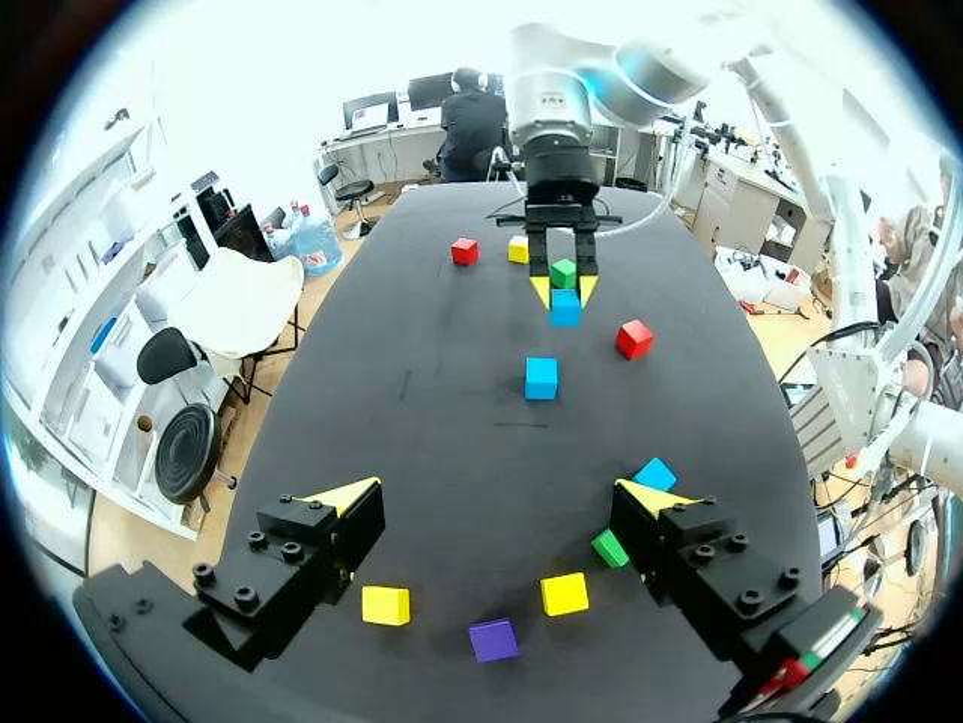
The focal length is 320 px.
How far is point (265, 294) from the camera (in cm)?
111.5
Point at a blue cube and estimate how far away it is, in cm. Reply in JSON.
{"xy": [539, 368], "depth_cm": 31.4}
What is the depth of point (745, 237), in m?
1.440
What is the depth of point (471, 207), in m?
0.620
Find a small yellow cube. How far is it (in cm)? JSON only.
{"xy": [385, 606], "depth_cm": 17.9}
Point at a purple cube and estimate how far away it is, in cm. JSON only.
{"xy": [492, 639], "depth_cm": 16.4}
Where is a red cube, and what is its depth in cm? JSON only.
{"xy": [634, 339], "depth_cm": 33.1}
